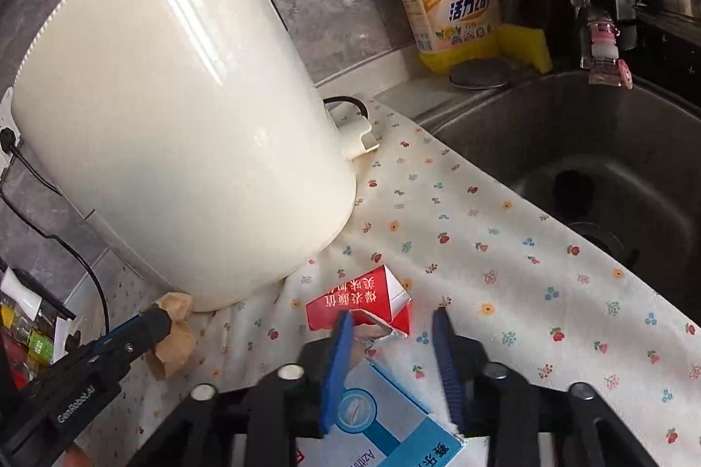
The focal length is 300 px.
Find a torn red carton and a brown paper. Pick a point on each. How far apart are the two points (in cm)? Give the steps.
Torn red carton: pixel (361, 303), depth ≈ 15.3 cm
Brown paper: pixel (173, 343), depth ≈ 14.7 cm
Offset in the image plane ≈ 12.8 cm
Depth offset = 15.3 - 14.7 = 0.6 cm
Total distance = sqrt(offset in the image plane^2 + depth offset^2) = sqrt(12.8^2 + 0.6^2) = 12.8 cm
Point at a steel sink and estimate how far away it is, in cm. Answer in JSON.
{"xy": [609, 177], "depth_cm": 33.4}
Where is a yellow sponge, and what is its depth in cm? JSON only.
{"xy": [525, 46], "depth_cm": 30.5}
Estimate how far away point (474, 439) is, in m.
0.113
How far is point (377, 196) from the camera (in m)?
0.233
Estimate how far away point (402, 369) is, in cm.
14.8
